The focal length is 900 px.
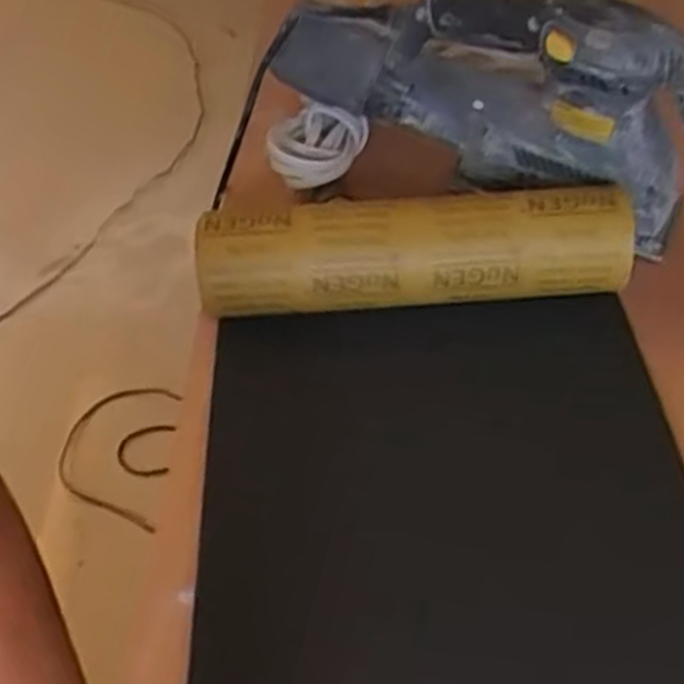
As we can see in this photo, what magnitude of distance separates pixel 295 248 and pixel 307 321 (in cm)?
8.6

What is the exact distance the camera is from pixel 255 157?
2.750ft

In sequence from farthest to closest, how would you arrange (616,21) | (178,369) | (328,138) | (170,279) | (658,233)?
(170,279), (178,369), (328,138), (658,233), (616,21)

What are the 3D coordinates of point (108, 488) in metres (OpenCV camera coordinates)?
(-0.392, 0.246, 1.522)

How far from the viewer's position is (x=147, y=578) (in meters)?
1.461

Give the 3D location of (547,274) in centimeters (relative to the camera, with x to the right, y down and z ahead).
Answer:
(14.3, -4.7, 63.2)

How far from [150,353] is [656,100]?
1.253 meters

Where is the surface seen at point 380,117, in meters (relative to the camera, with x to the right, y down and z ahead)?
(0.031, -0.183, 0.743)

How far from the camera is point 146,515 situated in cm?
146.5

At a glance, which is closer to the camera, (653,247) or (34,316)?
(653,247)

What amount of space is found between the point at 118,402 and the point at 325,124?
995 millimetres

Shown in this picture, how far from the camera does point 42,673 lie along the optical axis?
277mm

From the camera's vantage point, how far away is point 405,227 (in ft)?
2.094

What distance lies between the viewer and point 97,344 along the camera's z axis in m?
1.791

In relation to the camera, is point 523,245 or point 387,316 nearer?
point 523,245

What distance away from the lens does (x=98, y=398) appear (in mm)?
1705

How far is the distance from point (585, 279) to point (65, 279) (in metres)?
1.401

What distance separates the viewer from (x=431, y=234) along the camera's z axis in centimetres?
63.6

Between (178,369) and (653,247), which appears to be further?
(178,369)

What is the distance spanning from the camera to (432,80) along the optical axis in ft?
2.263

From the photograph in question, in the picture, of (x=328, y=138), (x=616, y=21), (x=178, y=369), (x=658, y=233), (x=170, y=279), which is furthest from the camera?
(x=170, y=279)

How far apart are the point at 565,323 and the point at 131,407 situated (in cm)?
111.8
